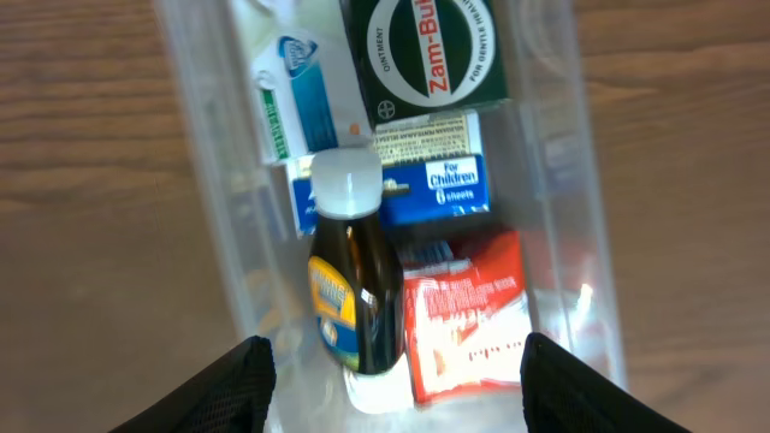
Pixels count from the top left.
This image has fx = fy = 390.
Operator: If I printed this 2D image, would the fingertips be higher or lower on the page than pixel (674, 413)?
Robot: higher
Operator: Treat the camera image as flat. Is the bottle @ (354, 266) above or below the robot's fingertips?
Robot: above
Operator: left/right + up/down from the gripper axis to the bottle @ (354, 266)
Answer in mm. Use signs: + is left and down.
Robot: [14, 21]
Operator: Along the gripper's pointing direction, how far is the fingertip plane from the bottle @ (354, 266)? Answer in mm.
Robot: 72
